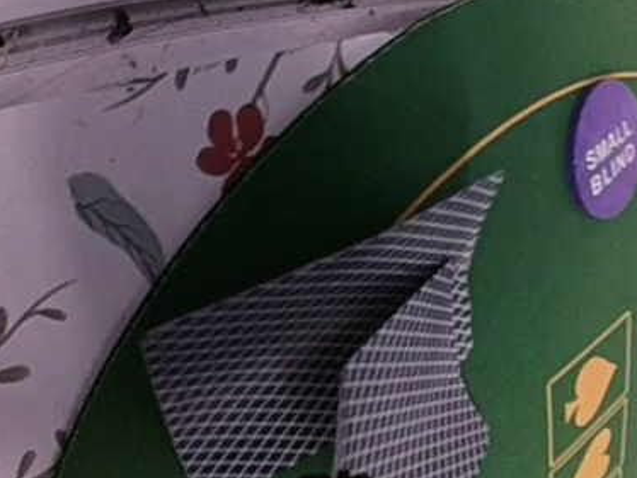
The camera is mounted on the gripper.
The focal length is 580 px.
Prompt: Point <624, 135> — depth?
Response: 17.6 cm

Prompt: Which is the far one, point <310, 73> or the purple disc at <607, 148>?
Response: the purple disc at <607, 148>

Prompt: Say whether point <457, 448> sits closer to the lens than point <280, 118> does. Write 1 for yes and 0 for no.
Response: 0

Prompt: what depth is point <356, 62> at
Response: 12.4 cm

